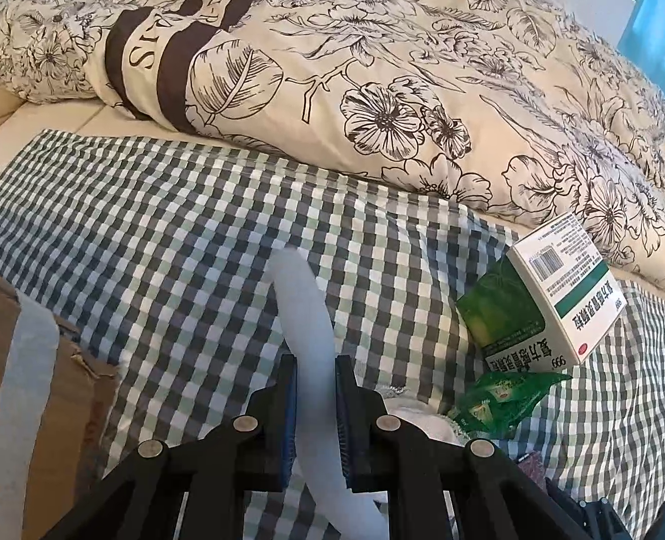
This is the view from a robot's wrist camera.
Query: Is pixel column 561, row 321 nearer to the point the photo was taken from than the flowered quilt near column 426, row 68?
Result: Yep.
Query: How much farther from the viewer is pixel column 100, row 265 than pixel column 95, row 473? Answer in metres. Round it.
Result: 0.07 metres.
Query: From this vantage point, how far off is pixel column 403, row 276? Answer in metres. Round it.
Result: 0.22 metres.
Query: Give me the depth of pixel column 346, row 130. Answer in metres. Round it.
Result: 0.23 metres.
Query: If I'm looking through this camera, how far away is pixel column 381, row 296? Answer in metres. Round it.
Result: 0.21 metres.
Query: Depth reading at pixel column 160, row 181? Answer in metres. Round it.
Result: 0.24 metres.
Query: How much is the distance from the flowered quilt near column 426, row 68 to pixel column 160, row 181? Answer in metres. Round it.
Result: 0.28 metres.
